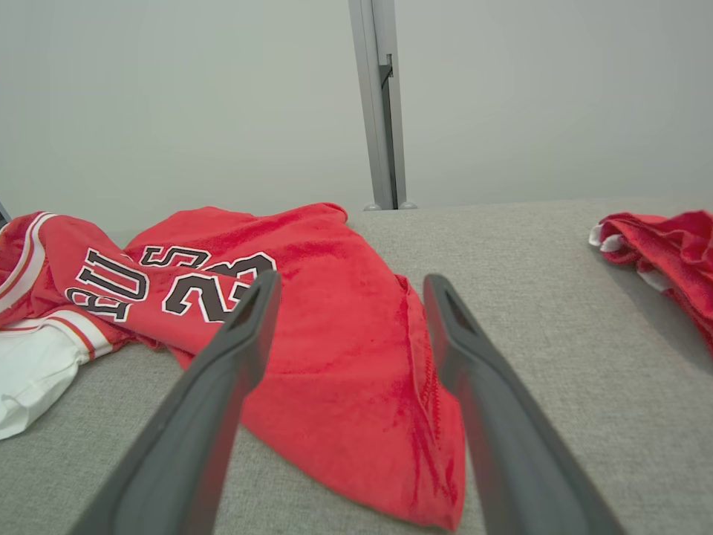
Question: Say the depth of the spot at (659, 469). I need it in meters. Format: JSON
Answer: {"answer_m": 0.151}

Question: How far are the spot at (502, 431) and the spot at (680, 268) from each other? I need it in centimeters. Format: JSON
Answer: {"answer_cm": 20.6}

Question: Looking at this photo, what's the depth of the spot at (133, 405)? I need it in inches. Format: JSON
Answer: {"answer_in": 8.5}

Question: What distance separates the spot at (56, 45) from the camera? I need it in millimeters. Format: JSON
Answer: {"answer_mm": 644}

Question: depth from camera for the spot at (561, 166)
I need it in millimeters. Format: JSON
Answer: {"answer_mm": 623}

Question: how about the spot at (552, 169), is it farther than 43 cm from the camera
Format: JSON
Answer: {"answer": true}

